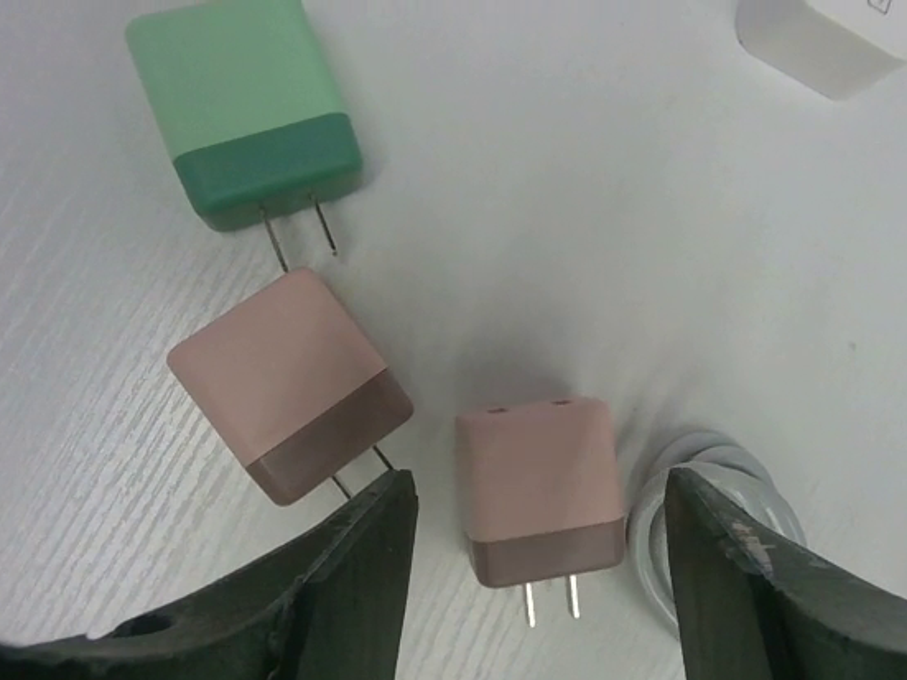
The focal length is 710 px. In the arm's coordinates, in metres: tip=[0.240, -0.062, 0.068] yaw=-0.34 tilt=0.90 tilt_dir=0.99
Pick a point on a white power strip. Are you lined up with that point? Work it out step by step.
White power strip: at (837, 41)
Where the gripper would land if lowered straight down: (517, 476)
Error right in the picture: about 0.100 m
Error up in the picture: about 0.121 m
Picture right, in the arm's axes = (cos(yaw), sin(yaw)) = (cos(-0.34), sin(-0.34)) = (0.943, -0.333)
Picture up, in the arm's axes = (-sin(yaw), cos(yaw)) = (0.333, 0.943)
Move = error right * picture right + error up * picture up = 0.100 * (0.943, -0.333) + 0.121 * (0.333, 0.943) = (0.135, 0.081) m
Target = tip + move = (0.240, -0.062) + (0.135, 0.081) = (0.375, 0.019) m
Distance to move = sqrt(0.135^2 + 0.081^2) = 0.157 m
Lined up (within 0.02 m)? 0.157 >= 0.02, so no
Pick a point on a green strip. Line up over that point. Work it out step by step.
Green strip: at (283, 168)
Where the gripper would land if lowered straight down: (517, 476)
Error right in the picture: about -0.052 m
Error up in the picture: about 0.072 m
Picture right, in the arm's axes = (cos(yaw), sin(yaw)) = (cos(-0.34), sin(-0.34)) = (0.943, -0.333)
Picture up, in the arm's axes = (-sin(yaw), cos(yaw)) = (0.333, 0.943)
Move = error right * picture right + error up * picture up = -0.052 * (0.943, -0.333) + 0.072 * (0.333, 0.943) = (-0.025, 0.085) m
Target = tip + move = (0.240, -0.062) + (-0.025, 0.085) = (0.215, 0.023) m
Distance to move = sqrt((-0.025)^2 + 0.085^2) = 0.089 m
Lined up to begin with (within 0.02 m)? 0.089 >= 0.02, so no
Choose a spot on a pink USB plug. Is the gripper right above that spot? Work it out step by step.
Pink USB plug: at (535, 451)
Where the gripper would land if lowered straight down: (517, 476)
Error right in the picture: about 0.004 m
Error up in the picture: about 0.006 m
Picture right, in the arm's axes = (cos(yaw), sin(yaw)) = (cos(-0.34), sin(-0.34)) = (0.943, -0.333)
Picture up, in the arm's axes = (-sin(yaw), cos(yaw)) = (0.333, 0.943)
Move = error right * picture right + error up * picture up = 0.004 * (0.943, -0.333) + 0.006 * (0.333, 0.943) = (0.006, 0.004) m
Target = tip + move = (0.240, -0.062) + (0.006, 0.004) = (0.246, -0.058) m
Distance to move = sqrt(0.006^2 + 0.004^2) = 0.007 m
Lined up (within 0.02 m)? 0.007 < 0.02, so yes
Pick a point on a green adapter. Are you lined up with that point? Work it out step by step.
Green adapter: at (254, 124)
Where the gripper would land if lowered straight down: (517, 476)
Error right in the picture: about -0.058 m
Error up in the picture: about 0.080 m
Picture right, in the arm's axes = (cos(yaw), sin(yaw)) = (cos(-0.34), sin(-0.34)) = (0.943, -0.333)
Picture up, in the arm's axes = (-sin(yaw), cos(yaw)) = (0.333, 0.943)
Move = error right * picture right + error up * picture up = -0.058 * (0.943, -0.333) + 0.080 * (0.333, 0.943) = (-0.028, 0.095) m
Target = tip + move = (0.240, -0.062) + (-0.028, 0.095) = (0.212, 0.033) m
Distance to move = sqrt((-0.028)^2 + 0.095^2) = 0.099 m
Lined up (within 0.02 m)? 0.099 >= 0.02, so no
